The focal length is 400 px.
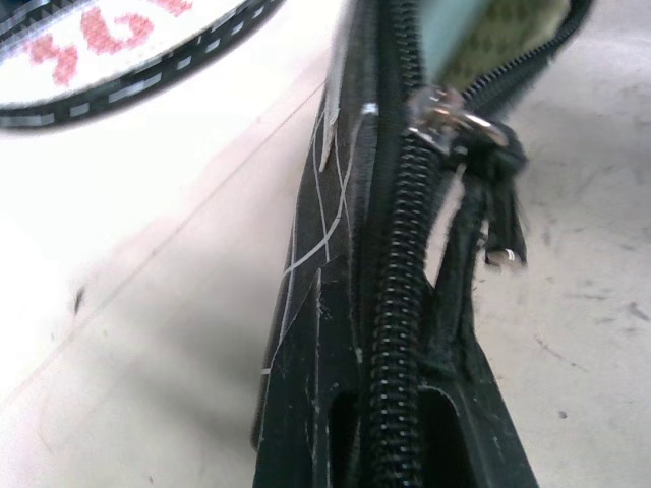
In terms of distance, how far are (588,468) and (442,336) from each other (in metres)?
0.091

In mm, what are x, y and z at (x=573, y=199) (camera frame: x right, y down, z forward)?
(106, -19, 169)

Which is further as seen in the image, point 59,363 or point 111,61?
point 111,61

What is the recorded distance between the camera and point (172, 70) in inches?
11.48

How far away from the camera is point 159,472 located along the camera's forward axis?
0.460 feet

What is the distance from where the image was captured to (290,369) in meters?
0.064

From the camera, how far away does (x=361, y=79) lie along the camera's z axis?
82mm

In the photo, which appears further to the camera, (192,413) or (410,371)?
(192,413)

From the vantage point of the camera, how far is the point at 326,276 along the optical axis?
0.073 metres

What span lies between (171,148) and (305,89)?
9.2 centimetres

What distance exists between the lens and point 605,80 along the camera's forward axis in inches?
7.88

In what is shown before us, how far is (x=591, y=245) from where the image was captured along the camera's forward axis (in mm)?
156

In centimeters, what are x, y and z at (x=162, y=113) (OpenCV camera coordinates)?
(-11.1, -9.1, 27.5)

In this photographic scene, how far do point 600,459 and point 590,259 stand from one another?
72 millimetres

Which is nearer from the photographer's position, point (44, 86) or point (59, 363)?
point (59, 363)

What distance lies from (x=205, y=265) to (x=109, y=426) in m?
0.075

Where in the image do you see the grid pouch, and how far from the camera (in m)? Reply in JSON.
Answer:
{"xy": [326, 305], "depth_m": 0.068}

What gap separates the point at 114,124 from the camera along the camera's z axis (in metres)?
0.278
